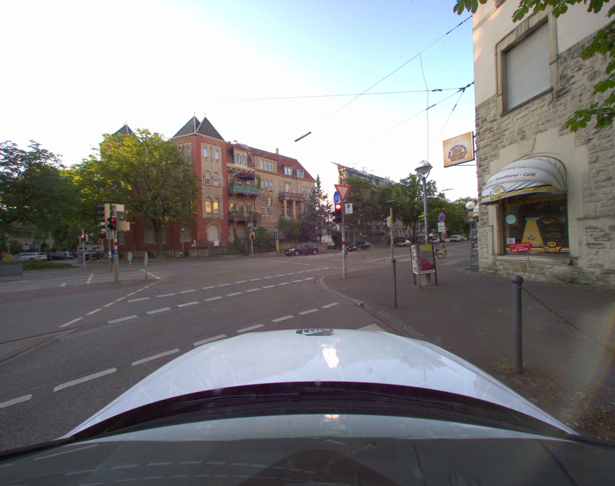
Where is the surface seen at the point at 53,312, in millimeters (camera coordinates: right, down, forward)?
(-6577, 1778, 5850)

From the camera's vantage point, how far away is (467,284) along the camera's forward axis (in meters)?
6.63

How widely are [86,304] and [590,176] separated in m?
13.5

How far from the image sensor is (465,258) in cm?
1495

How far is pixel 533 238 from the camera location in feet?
23.0

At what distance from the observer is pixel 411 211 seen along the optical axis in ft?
164

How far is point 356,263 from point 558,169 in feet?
36.3

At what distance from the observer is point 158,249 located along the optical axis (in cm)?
2945

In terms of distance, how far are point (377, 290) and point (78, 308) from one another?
8174mm

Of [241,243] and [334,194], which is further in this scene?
[241,243]

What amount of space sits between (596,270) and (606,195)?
170cm

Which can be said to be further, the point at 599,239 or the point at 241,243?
the point at 241,243

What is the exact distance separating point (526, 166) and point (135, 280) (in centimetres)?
1508

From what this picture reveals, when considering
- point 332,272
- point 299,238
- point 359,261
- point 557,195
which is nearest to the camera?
point 557,195

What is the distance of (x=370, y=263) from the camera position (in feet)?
53.7

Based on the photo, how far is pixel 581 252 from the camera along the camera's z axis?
5672 mm

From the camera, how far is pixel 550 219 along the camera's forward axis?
22.4 feet

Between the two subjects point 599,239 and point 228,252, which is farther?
point 228,252

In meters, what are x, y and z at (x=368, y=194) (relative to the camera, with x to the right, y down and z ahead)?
(9.78, -7.99, 39.43)

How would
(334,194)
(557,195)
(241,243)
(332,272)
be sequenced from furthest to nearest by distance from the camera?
(241,243) → (332,272) → (334,194) → (557,195)

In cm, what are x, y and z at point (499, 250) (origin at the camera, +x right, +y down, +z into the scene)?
(622, 29, 764)

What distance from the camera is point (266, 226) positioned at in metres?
39.2

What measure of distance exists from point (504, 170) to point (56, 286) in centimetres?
1754
